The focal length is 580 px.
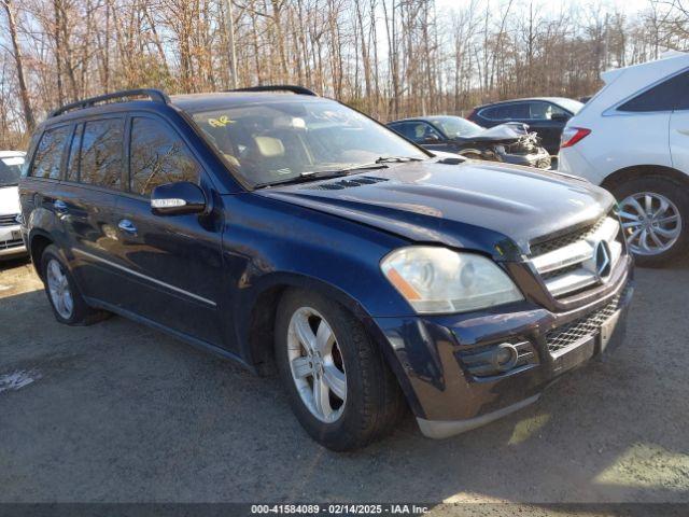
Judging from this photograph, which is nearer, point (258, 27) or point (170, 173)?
point (170, 173)

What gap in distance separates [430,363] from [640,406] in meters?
1.34

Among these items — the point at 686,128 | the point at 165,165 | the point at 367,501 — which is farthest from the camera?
the point at 686,128

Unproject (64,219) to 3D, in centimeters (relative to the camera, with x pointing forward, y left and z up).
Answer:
(442, 212, 30)

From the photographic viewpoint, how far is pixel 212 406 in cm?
329

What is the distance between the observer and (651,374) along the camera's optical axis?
3.16 metres

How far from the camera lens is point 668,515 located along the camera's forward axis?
2148mm

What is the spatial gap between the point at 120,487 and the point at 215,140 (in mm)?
1830

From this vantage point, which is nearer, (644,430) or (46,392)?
(644,430)

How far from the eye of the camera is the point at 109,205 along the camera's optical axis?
12.5ft

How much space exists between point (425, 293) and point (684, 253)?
3677 mm

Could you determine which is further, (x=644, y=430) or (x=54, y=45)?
(x=54, y=45)

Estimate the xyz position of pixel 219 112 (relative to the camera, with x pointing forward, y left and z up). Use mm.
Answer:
(3529, 758, 882)

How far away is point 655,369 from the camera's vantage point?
3203 mm

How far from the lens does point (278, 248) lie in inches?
104

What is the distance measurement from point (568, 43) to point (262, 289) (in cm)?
4562

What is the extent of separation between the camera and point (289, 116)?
373 cm

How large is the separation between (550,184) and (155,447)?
95.5 inches

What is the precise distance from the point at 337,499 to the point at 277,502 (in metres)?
0.25

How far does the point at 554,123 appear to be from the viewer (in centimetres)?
1316

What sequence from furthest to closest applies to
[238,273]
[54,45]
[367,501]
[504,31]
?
[504,31], [54,45], [238,273], [367,501]

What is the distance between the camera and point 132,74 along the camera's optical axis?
19500mm

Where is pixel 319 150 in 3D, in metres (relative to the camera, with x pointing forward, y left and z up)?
(3.58, 0.16, 0.66)
